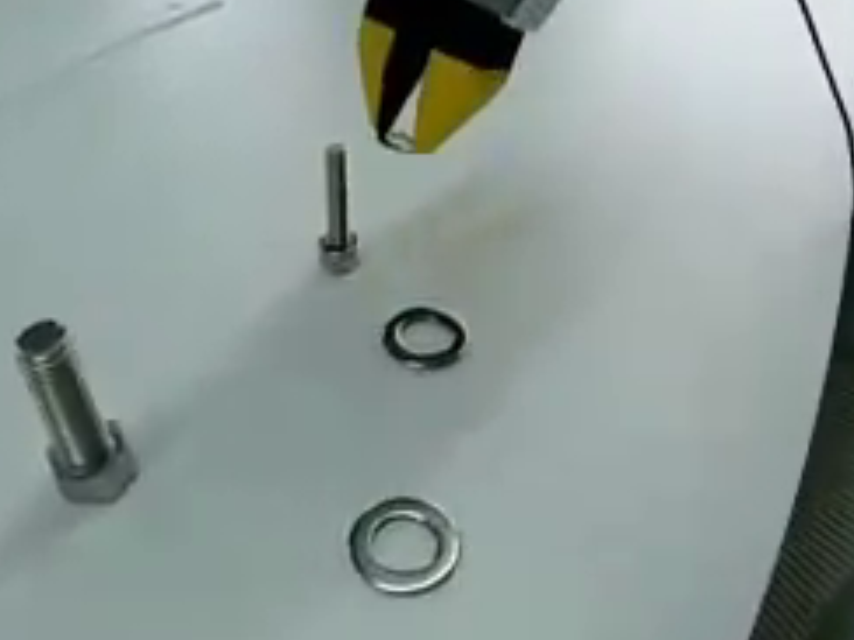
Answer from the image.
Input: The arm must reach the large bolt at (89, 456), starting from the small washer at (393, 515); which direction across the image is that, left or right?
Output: left
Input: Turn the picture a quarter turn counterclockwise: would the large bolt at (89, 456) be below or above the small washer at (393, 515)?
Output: below
